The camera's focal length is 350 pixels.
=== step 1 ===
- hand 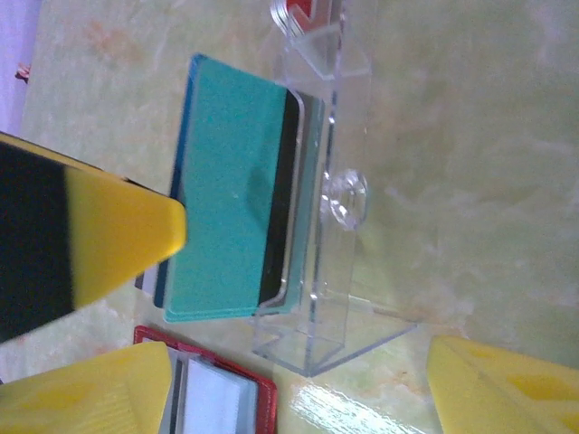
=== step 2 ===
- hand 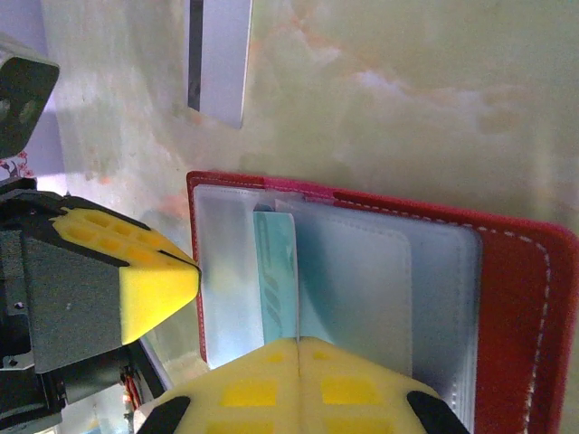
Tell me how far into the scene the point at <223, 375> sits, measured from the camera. Around 71 mm.
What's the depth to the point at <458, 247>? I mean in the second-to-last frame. Looks like 165 mm.
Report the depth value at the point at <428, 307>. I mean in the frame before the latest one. I'd estimate 170 mm.
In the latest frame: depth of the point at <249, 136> Around 138 mm.
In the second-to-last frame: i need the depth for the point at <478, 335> About 156 mm from the camera.
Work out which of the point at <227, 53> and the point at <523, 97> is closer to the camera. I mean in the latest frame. The point at <523, 97> sits closer.
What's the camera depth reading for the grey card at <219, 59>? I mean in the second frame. That's 145 mm.
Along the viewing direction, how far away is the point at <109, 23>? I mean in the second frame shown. Somewhere near 244 mm.
